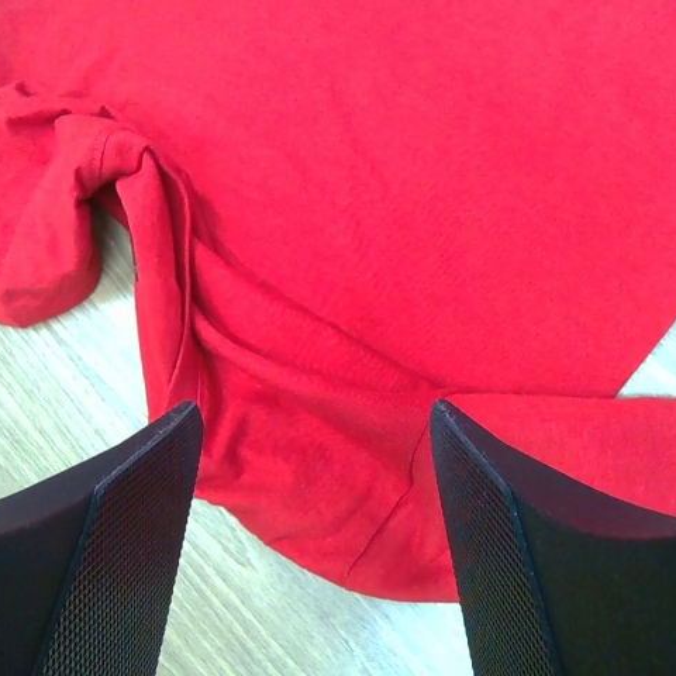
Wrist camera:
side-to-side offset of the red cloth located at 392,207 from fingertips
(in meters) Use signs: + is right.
0.035
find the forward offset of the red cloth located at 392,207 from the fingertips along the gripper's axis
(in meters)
0.144
